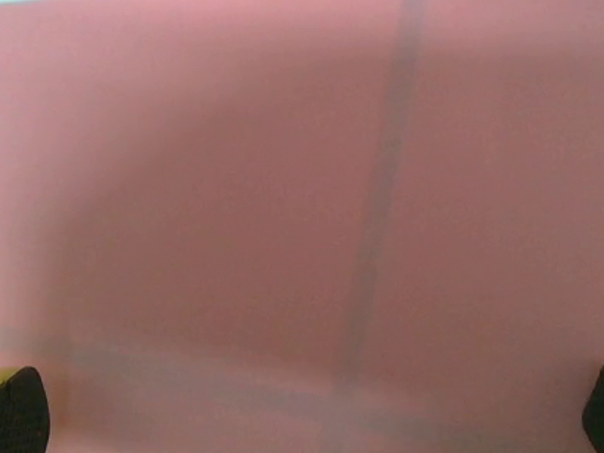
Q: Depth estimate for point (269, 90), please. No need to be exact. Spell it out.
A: Ninety-eight millimetres
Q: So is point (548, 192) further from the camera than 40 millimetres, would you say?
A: Yes
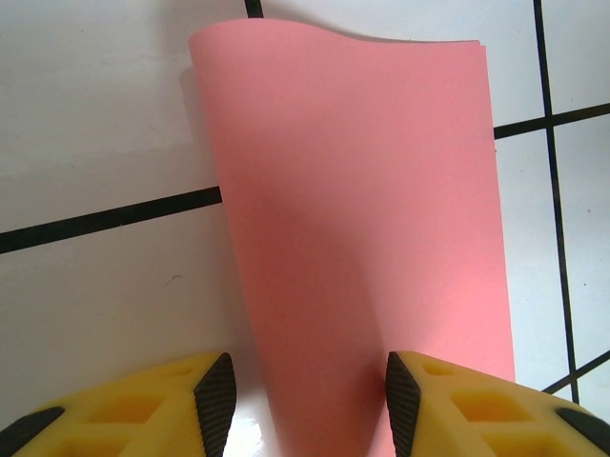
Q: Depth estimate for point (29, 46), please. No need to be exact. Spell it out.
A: Seventy-three millimetres
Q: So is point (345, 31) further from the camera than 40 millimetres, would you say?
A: Yes
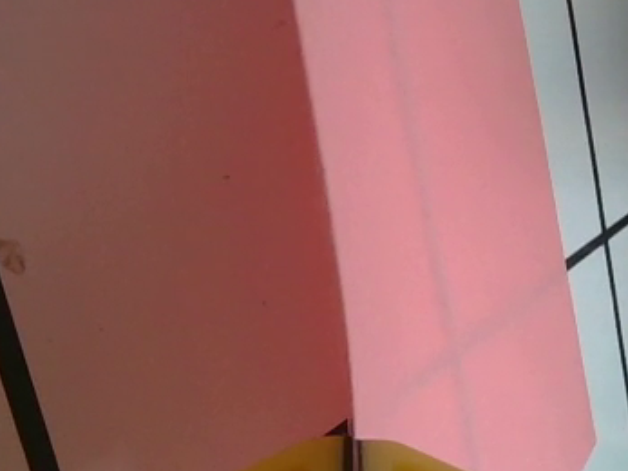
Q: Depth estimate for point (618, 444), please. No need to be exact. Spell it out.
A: Two hundred fifty millimetres
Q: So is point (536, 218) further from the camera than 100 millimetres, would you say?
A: Yes
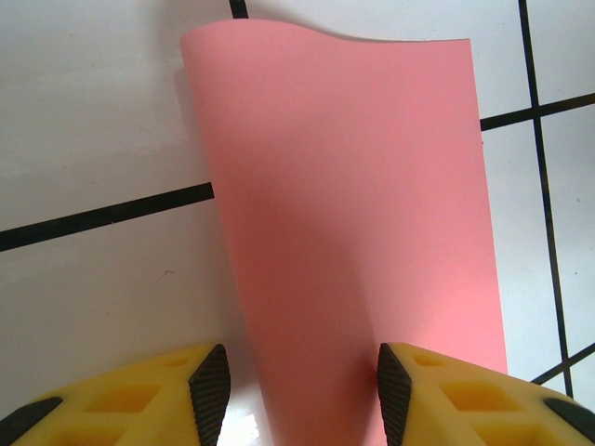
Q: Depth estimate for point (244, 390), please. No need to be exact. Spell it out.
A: Ninety-six millimetres
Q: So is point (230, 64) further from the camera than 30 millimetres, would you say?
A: Yes
